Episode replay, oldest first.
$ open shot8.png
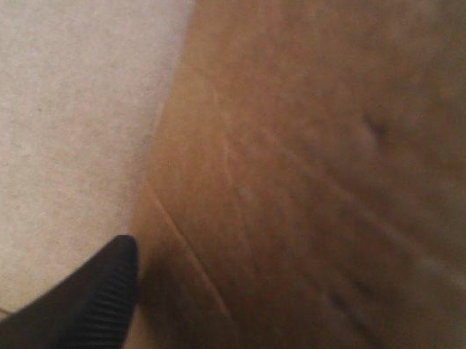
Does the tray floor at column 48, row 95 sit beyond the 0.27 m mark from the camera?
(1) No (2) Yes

1

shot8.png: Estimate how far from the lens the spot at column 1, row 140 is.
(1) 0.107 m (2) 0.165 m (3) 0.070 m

2

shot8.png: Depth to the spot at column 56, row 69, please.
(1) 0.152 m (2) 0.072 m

1

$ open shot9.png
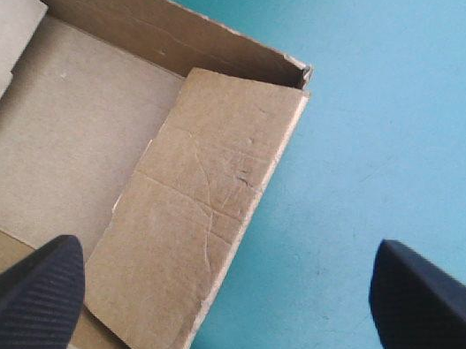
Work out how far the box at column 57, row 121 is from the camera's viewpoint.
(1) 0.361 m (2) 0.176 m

1

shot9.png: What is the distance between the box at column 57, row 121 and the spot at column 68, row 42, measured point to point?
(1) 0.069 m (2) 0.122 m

1

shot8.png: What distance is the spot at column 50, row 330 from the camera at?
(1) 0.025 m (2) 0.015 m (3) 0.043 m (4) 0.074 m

4

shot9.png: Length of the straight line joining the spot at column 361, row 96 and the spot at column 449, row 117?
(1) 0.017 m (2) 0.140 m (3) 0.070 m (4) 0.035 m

3

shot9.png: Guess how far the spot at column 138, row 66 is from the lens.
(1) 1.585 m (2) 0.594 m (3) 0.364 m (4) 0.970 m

3

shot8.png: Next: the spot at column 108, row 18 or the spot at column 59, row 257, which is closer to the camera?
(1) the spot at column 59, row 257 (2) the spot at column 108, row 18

2

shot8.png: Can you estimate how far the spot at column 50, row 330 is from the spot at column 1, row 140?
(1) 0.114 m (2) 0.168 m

1

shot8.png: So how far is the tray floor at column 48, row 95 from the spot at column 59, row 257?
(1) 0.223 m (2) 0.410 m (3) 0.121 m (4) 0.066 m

4

